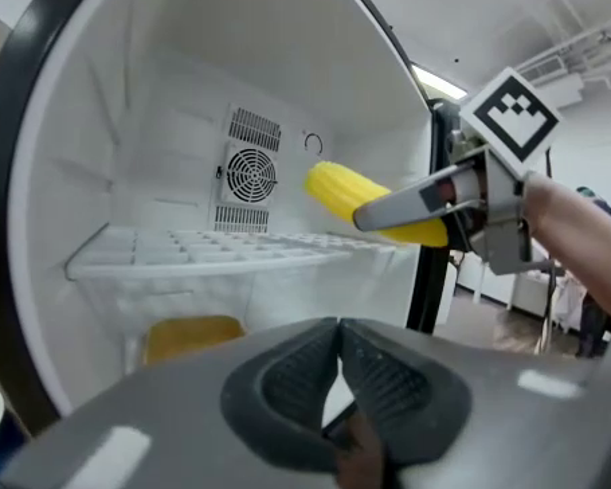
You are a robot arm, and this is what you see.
**Question:** How far away does the corn near (x=340, y=191) sit from the point where this was shot? I need it in cm. Roughly is fine. Leave out the unit.
**Answer:** 19

**Question:** Please tell me the depth of point (x=340, y=324) as seen from the camera. I need it in cm. Roughly is fine. Leave out the unit.
**Answer:** 11

**Question:** Is it the case that point (x=156, y=125) lies farther from the camera than point (x=400, y=135)? Answer yes or no.
**Answer:** No.

**Question:** From the camera's point of view, is point (x=266, y=266) more than 30 centimetres away? Answer yes or no.
**Answer:** No.

**Question:** Point (x=250, y=247) is how far from the camera? I need it in cm. Roughly is fine. Leave out the unit.
**Answer:** 19

**Question:** What is the Euclidean distance between the corn near (x=340, y=191) and point (x=392, y=305)? I need it in cm. Roughly is fine. Leave out the unit.
**Answer:** 24

**Question:** Which is at less depth: point (x=172, y=335) or point (x=392, y=305)?
**Answer:** point (x=172, y=335)

